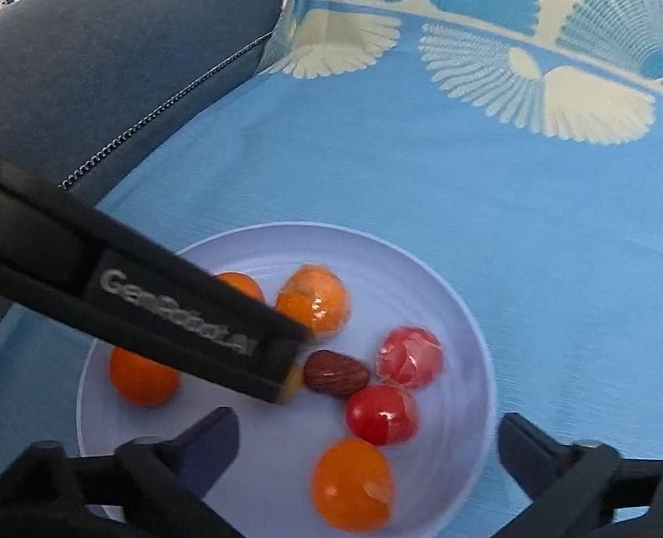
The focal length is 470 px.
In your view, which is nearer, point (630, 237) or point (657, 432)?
point (657, 432)

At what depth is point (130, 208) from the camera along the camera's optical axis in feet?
1.047

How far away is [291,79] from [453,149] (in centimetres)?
19.8

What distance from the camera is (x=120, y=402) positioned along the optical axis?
21.6 centimetres

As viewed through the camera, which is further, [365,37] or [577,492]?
[365,37]

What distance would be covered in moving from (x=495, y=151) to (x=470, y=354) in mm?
219

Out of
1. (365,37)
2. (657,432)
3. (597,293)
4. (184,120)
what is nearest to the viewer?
(657,432)

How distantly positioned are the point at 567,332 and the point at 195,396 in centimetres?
21.0

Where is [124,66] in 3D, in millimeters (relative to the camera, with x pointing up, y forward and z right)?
(163, 322, -166)

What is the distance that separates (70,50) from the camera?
0.278m

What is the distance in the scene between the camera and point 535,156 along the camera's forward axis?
36.3 cm

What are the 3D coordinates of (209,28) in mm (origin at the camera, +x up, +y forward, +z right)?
(235, 402, -122)

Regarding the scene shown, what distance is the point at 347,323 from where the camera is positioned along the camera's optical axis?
0.811ft

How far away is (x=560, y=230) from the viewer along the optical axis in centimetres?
30.3

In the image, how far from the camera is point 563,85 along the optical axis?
0.437m

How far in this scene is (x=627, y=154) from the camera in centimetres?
36.5

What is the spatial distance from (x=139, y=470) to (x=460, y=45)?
530 mm

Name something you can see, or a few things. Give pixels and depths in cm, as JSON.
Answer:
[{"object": "brown date", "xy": [337, 373], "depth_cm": 21.5}, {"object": "wrapped pink-red fruit", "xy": [411, 356], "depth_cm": 21.4}, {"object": "red fruit", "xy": [381, 415], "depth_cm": 19.3}]
